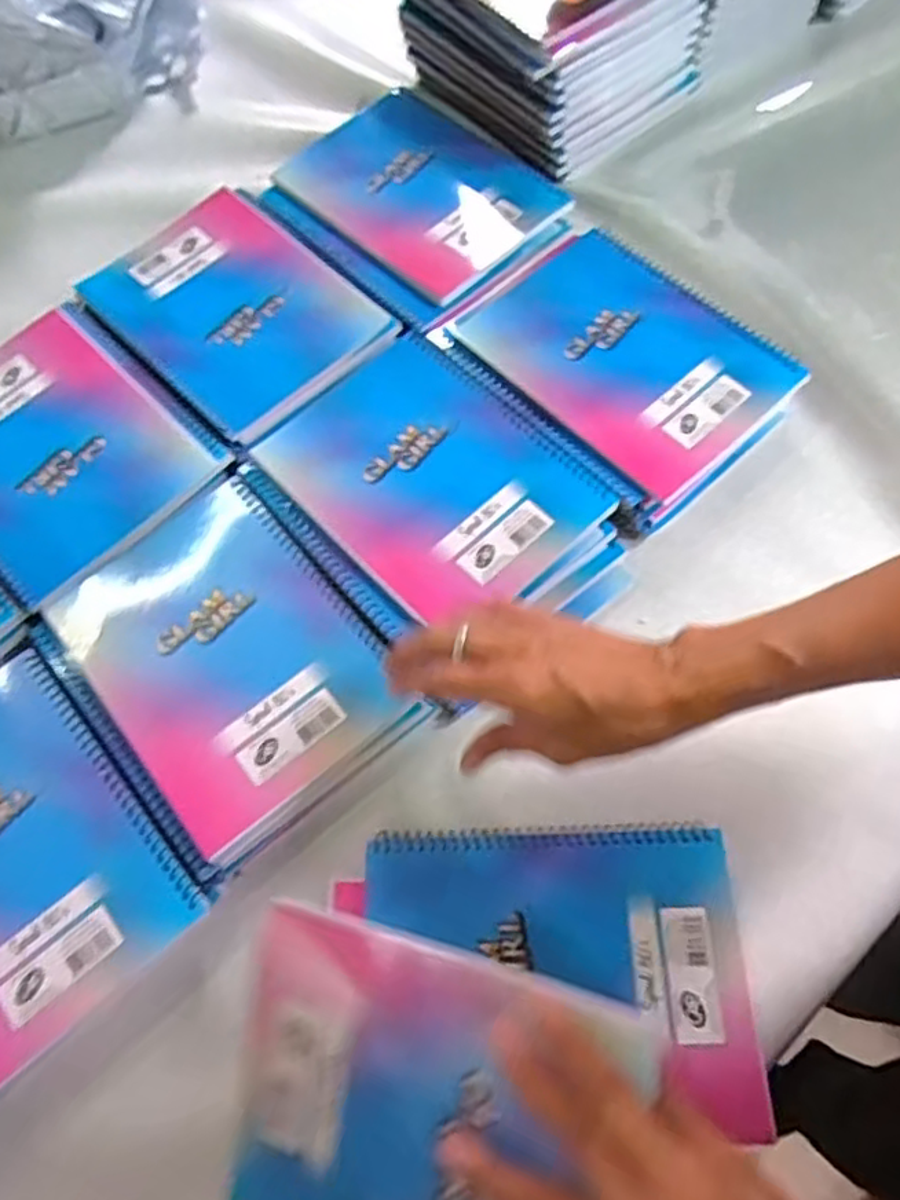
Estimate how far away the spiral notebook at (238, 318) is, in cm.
58.6
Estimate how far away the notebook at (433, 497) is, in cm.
52.4
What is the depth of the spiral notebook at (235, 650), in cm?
48.0
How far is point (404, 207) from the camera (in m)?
0.622
